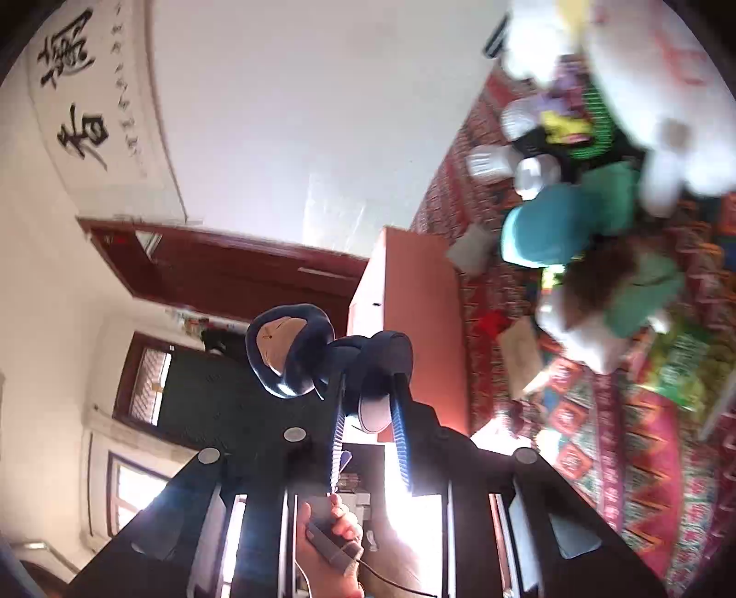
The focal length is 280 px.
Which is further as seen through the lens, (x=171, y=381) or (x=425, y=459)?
(x=171, y=381)

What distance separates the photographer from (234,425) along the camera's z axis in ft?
6.295

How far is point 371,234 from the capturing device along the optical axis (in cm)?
102.7

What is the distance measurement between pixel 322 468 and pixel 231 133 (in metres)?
0.889

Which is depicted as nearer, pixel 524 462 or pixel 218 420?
pixel 524 462

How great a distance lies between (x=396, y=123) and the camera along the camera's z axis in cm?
63.6

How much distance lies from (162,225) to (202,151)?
0.494 m

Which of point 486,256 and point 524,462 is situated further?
point 486,256

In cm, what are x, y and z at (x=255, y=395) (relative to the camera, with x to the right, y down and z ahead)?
(-88.1, 71.3, 206.1)

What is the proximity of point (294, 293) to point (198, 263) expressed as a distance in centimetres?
71.2

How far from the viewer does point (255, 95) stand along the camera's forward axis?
0.554 metres

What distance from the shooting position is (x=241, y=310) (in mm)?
1677

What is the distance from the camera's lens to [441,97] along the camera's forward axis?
1.807 feet

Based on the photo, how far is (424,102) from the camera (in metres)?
0.571

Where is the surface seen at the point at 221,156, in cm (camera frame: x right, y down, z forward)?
(-45.4, -47.1, 71.9)

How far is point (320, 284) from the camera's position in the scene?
184.3 cm

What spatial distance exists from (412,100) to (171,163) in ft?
2.618

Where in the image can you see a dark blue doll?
(322, 359)
